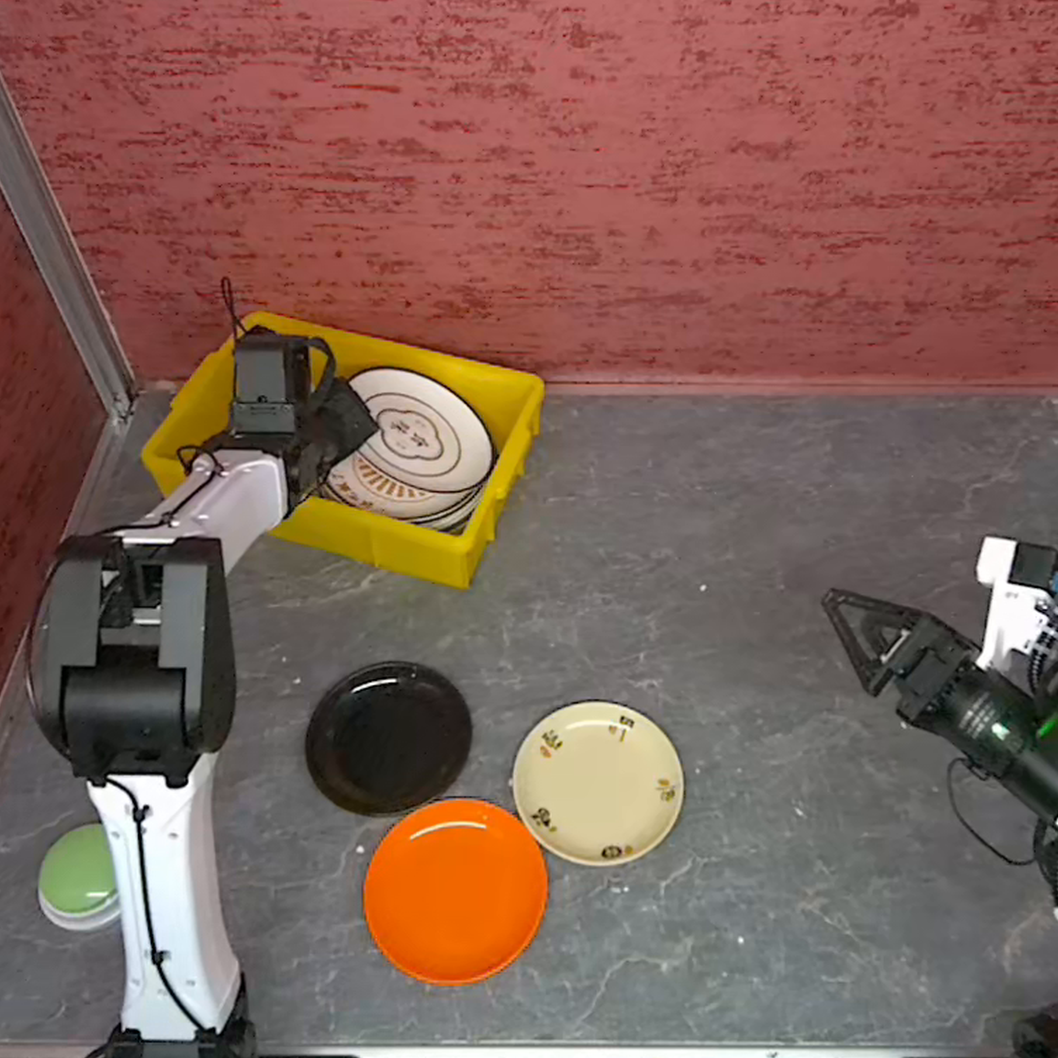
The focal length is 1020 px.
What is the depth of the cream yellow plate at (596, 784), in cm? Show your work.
Opposite edges: (508, 784), (685, 784)
Actual size ≈ 15.8 cm
Size in the image = 685 - 508 = 177 px
Depth = focal length × actual size / size in the image = 1020 × 15.8 / 177 = 91.1 cm
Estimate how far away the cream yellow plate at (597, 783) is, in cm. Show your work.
Opposite edges: (597, 698), (597, 868)
Actual size ≈ 15.3 cm
Size in the image = 868 - 698 = 170 px
Depth = focal length × actual size / size in the image = 1020 × 15.3 / 170 = 91.8 cm
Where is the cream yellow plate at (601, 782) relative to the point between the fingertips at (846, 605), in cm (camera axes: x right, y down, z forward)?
-17.4, 17.9, 16.4
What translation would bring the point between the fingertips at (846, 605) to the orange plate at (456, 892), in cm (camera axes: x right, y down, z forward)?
-29.8, 25.0, 9.6
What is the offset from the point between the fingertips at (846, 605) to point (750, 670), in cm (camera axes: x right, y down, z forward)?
-2.3, 9.4, 25.4
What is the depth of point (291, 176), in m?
1.05
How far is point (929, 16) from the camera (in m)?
0.93
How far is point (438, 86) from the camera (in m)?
0.97
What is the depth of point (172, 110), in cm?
99.6
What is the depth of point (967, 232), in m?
1.12
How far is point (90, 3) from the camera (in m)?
0.93
